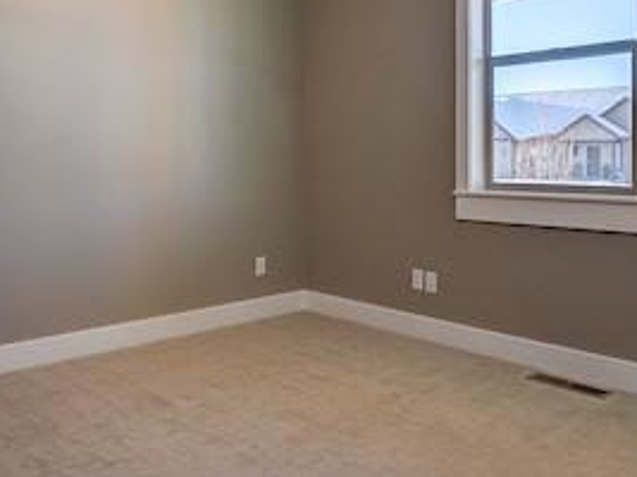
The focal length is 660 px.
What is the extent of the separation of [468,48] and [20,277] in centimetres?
277

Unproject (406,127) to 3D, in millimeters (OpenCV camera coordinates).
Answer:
(558, -715, 4128)

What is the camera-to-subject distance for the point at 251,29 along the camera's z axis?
173 inches

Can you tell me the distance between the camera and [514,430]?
9.14 ft

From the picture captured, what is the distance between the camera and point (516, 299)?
366 centimetres

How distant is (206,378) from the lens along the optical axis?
3385 mm

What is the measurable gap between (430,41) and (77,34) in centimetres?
207

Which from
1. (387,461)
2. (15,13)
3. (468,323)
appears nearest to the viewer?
(387,461)

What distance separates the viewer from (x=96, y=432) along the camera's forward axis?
8.97ft

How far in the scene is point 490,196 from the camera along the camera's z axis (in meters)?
3.70

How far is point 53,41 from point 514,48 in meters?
2.55

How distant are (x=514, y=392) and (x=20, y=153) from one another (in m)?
2.75

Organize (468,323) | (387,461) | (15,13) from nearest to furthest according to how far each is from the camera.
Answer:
(387,461), (15,13), (468,323)

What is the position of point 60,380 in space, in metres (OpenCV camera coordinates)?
(-1.27, 0.68, 3.34)

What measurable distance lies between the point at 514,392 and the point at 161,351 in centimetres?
191

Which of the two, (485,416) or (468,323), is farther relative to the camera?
(468,323)

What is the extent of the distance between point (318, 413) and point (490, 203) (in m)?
1.55

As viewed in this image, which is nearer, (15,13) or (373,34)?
(15,13)

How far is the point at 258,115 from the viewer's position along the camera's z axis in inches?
177

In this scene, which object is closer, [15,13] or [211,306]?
[15,13]

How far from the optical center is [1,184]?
3371mm

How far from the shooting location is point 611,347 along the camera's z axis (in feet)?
10.8

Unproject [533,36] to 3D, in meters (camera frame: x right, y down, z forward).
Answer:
(1.19, -1.12, 3.56)
